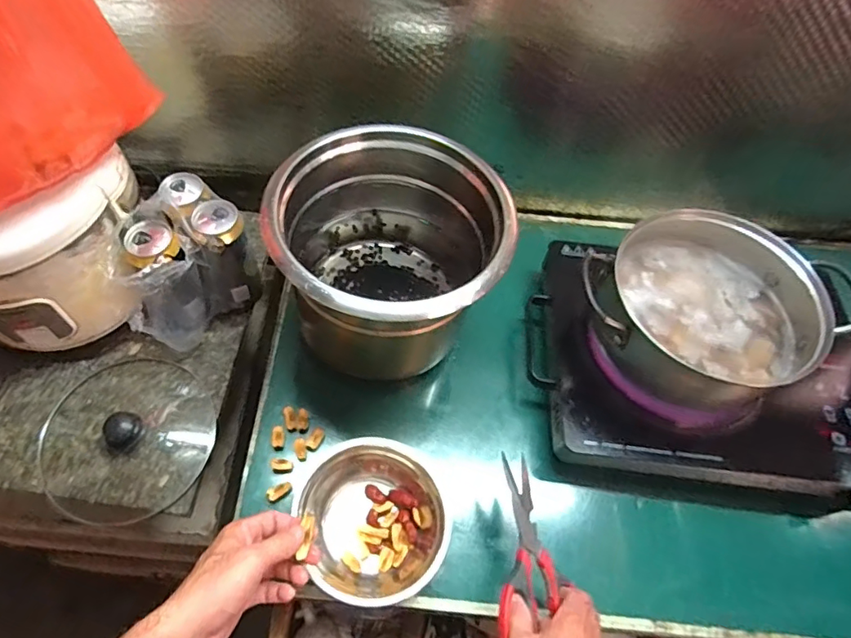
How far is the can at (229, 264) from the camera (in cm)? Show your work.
Endpoints: (212, 198), (236, 309)
Actual size ≈ 14.9 cm
Size in the image = sqrt((236 - 212)^2 + (309 - 198)^2) = 114 px
Focal length ≈ 530 px
Distance = focal length * actual size / size in the image = 530 * 14.9 / 114 = 69.3 cm
